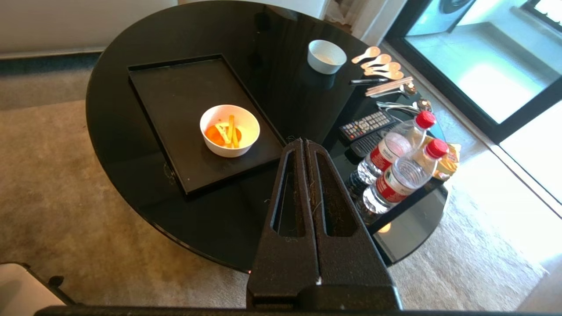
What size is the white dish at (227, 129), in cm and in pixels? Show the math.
True span ~ 11.9 cm
Edges: (205, 111), (250, 147)
Span in the image = sqrt((250 - 205)**2 + (147 - 111)**2) = 58 px
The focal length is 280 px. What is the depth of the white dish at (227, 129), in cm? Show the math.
Distance = focal length * true span / span in the image = 280 * 11.9 / 58 = 57.4 cm
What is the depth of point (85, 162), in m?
0.95
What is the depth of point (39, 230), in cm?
79.7
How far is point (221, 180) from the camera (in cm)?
54.3
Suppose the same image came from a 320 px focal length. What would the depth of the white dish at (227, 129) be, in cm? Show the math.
Distance = focal length * true span / span in the image = 320 * 11.9 / 58 = 65.7 cm
